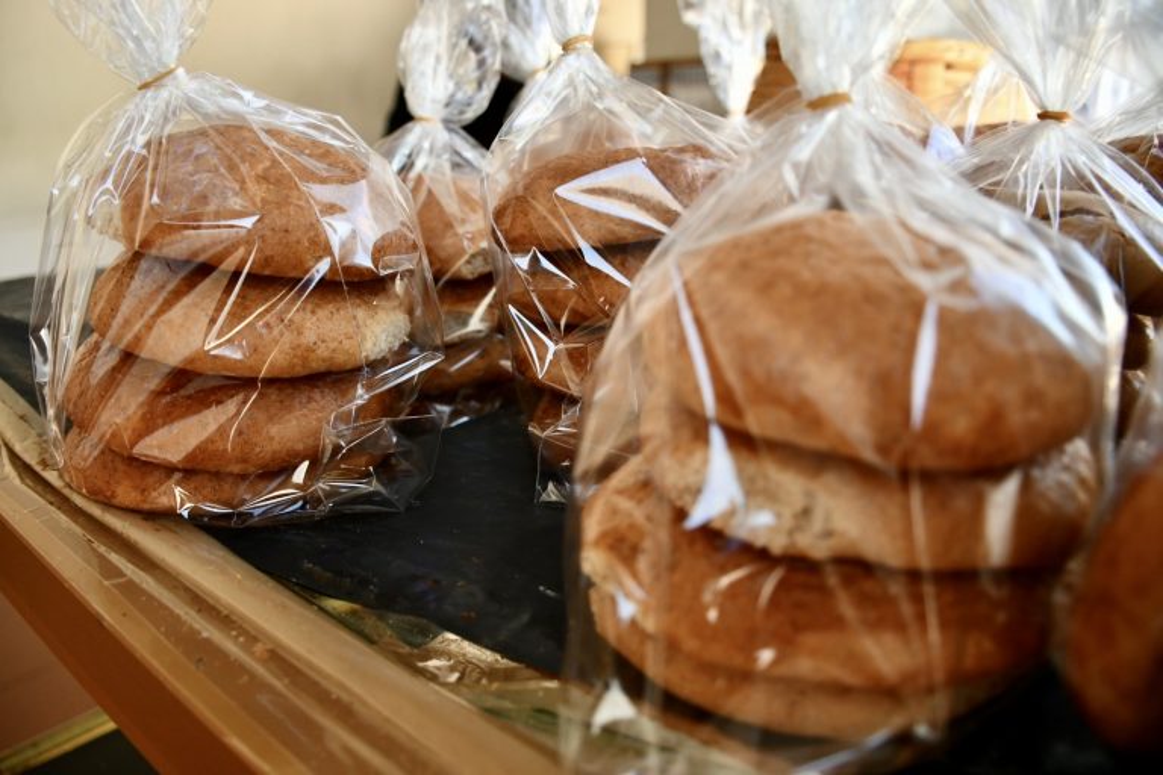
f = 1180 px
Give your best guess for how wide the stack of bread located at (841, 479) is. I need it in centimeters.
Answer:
14.1 centimetres
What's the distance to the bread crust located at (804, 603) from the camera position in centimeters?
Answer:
34.6 centimetres
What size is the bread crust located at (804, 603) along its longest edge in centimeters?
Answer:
13.8 centimetres
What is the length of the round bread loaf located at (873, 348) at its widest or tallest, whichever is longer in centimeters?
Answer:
13.4 centimetres
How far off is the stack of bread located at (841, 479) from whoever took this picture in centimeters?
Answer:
34.2 centimetres
